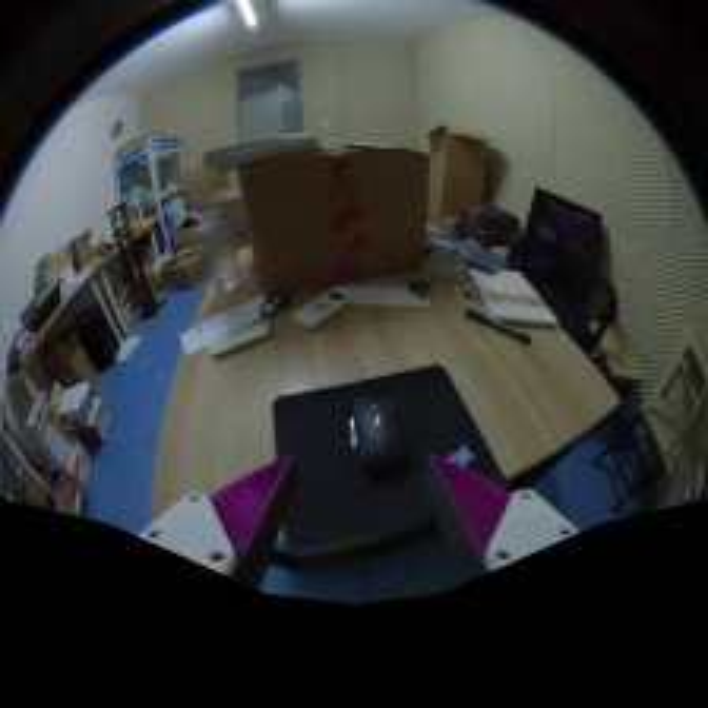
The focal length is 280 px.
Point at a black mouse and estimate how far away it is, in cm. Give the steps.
Position in the image: (377, 425)
Edges: (352, 436), (402, 436)
Apparent span = 402 - 352 = 50 px
Real span ~ 5.7 cm
Depth = focal length * real span / apparent span = 280 * 5.7 / 50 = 31.9 cm
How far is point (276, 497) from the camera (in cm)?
11.1
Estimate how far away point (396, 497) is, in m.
0.269
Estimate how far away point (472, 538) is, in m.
0.072
